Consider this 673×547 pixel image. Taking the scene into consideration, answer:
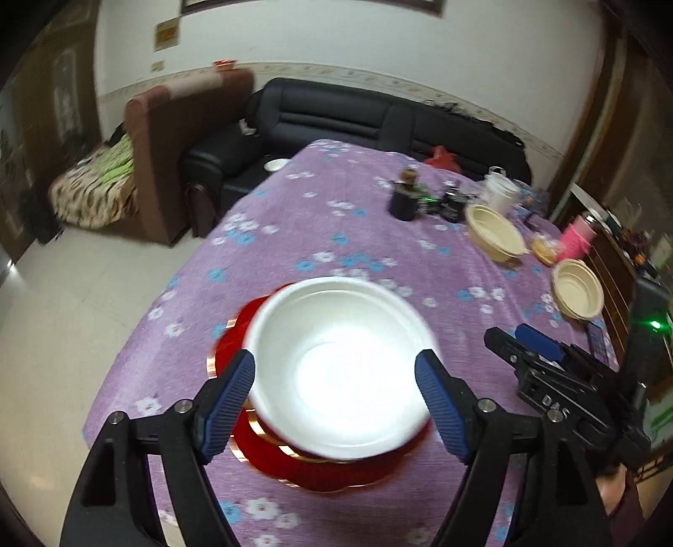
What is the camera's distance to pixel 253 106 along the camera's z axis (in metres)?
1.31

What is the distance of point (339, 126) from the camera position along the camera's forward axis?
1.32 metres

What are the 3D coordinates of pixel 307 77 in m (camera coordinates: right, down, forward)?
(-0.190, -1.382, 1.326)

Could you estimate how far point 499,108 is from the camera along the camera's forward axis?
1.18 m

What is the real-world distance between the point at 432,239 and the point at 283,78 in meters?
1.58

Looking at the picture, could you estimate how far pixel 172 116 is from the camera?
847 mm

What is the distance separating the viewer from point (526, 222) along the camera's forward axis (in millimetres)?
598

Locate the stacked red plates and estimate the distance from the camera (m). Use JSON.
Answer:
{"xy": [320, 467], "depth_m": 0.161}

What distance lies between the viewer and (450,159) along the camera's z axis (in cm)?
107.6

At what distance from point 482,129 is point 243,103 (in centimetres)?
154.3

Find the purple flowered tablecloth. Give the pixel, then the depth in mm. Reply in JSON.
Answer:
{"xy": [337, 236], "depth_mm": 404}

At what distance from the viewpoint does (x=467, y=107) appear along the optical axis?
124.9 cm

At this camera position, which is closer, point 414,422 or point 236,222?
point 414,422

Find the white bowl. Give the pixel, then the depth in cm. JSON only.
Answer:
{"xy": [341, 366], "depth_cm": 21.3}

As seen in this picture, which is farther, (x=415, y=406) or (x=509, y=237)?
(x=509, y=237)

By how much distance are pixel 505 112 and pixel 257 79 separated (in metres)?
1.74

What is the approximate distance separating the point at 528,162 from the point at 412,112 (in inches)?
38.55

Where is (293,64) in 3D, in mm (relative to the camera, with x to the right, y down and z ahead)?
(-282, -1474, 1262)

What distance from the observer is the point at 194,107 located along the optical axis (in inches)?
37.32

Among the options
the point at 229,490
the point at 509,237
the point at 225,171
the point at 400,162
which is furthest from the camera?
the point at 225,171
